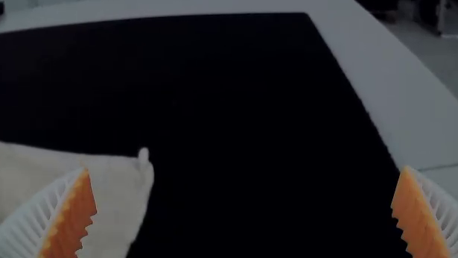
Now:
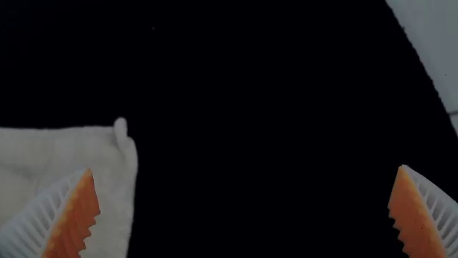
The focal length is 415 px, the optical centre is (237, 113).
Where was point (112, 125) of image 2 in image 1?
[136, 156]
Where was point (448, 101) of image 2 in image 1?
[401, 163]
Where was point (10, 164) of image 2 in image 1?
[48, 170]
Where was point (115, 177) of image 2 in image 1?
[134, 186]
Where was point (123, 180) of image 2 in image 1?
[140, 188]
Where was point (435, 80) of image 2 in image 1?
[392, 150]
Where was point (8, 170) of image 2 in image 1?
[46, 173]
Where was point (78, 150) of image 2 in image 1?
[107, 168]
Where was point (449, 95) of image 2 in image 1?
[403, 159]
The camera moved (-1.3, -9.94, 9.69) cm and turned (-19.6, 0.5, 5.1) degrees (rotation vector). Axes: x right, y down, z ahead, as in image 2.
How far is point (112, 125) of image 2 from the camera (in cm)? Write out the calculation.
Match in image 1: (136, 156)
Lens distortion: too large to triangulate
Depth ≈ 32.4 cm
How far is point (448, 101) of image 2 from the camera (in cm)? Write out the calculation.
Match in image 1: (401, 163)
Lens distortion: too large to triangulate
Depth ≈ 33.9 cm
